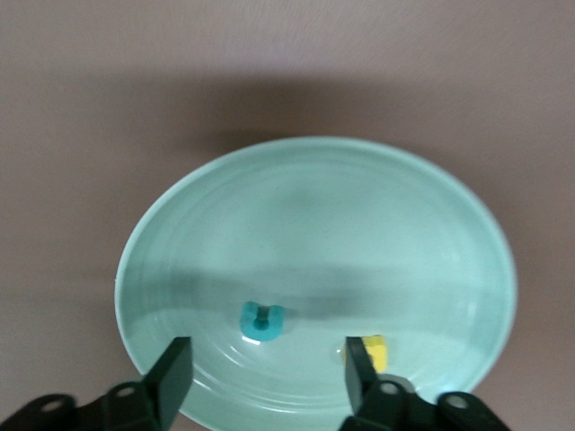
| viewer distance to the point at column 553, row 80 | 14.8 centimeters |
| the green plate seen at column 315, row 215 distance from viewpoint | 17.2 centimeters |
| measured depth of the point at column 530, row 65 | 14.5 centimeters |
